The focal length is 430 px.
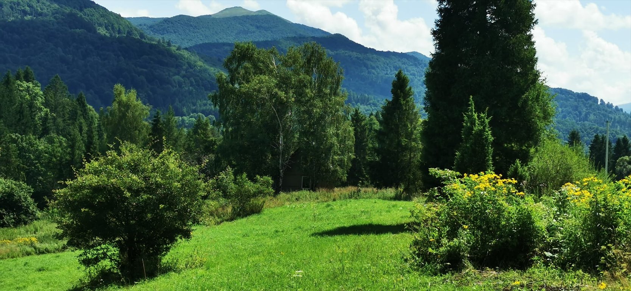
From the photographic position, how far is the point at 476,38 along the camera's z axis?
15.5m

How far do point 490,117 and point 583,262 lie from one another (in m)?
7.27

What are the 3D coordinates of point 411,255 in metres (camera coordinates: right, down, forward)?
(1.97, 2.27, 8.77)

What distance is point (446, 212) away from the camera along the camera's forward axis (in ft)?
28.6

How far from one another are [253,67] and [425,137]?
88.8ft

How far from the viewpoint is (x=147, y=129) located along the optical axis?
59500 mm

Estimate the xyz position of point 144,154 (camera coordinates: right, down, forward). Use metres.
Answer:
(-4.98, 0.27, 12.39)

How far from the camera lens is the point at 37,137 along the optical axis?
7456 centimetres

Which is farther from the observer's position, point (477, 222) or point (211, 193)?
point (211, 193)

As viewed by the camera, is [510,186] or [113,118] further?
[113,118]

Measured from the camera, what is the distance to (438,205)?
30.5ft

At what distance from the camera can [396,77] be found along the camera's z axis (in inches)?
1656

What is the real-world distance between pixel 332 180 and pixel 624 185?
34102 millimetres

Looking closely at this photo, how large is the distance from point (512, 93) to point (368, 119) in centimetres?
5785

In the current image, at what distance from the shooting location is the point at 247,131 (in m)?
37.6

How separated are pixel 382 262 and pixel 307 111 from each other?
1176 inches

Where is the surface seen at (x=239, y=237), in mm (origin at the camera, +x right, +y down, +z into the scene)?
(-3050, 3646, 17031)

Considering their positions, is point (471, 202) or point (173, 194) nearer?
point (471, 202)

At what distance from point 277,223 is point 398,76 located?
26.2 m

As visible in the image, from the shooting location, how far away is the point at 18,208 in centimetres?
3594

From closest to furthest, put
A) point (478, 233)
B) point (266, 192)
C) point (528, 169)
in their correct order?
point (478, 233)
point (528, 169)
point (266, 192)

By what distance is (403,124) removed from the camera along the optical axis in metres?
42.2

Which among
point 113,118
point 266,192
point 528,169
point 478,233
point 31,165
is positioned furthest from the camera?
point 31,165
